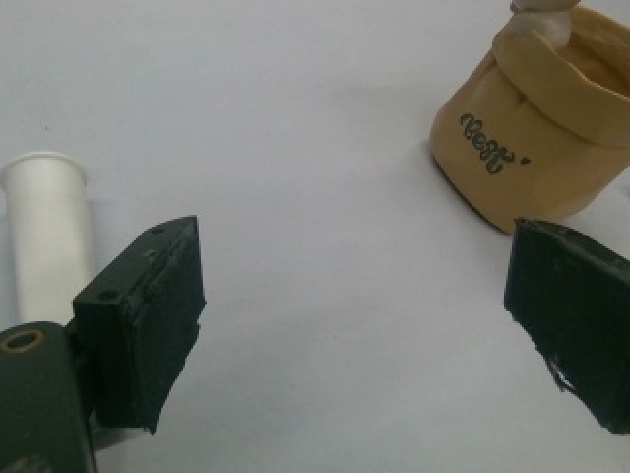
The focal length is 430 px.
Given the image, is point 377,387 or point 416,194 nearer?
point 377,387

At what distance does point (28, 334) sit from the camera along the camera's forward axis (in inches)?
2.47

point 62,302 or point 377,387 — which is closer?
point 62,302

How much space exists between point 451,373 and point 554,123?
102 mm

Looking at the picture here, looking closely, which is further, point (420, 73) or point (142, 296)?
point (420, 73)

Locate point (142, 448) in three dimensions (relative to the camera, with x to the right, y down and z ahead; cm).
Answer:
(-4.8, 5.9, 11.8)

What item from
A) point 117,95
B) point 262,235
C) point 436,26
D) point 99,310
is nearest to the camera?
point 99,310

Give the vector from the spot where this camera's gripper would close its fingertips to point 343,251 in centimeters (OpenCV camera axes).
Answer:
(0.3, 0.4, 6.7)

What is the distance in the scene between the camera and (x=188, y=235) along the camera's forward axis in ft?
0.285

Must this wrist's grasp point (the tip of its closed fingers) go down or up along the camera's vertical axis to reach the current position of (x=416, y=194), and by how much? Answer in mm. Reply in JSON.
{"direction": "up", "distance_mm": 23}

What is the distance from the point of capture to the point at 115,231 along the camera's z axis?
160 millimetres

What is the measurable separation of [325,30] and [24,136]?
0.199m

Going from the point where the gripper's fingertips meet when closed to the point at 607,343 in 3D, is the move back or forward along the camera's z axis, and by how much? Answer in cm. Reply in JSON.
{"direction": "back", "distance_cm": 4.0}

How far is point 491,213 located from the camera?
200 millimetres

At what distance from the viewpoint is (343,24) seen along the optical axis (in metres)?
0.303

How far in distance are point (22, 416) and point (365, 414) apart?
4.33 inches

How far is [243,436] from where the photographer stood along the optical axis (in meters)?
0.127

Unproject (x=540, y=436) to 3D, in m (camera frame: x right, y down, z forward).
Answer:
(0.078, 0.069, 0.147)

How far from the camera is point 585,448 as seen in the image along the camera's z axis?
14.8 cm

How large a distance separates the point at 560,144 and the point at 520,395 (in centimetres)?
9.6

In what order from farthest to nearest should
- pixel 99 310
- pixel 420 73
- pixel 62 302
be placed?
pixel 420 73 > pixel 62 302 > pixel 99 310

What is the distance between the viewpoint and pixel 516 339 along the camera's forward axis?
17.0cm

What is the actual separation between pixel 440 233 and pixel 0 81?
8.46 inches

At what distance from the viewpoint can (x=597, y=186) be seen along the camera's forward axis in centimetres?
18.1

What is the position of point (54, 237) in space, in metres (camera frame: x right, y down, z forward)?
(-0.080, 0.000, 0.129)

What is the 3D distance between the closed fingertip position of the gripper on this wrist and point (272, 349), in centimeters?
5.5

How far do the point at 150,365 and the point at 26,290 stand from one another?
0.242 feet
